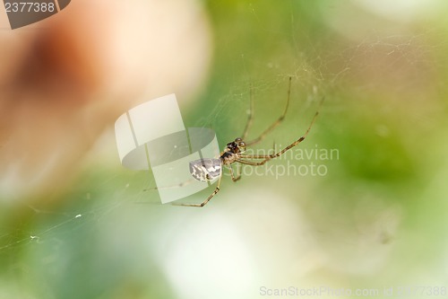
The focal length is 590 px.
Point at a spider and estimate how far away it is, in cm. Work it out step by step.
Position in the image: (239, 154)
Edges: (175, 205), (322, 101)
Span in pixels = √((322 - 175)² + (205 - 101)²) = 180 px
Physical span ≈ 1.7 cm
Depth = focal length × physical span / span in pixels = 590 × 1.7 / 180 = 5.6 cm
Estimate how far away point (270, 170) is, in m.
0.06
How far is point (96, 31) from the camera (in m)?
0.05
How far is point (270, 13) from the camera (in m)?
0.05
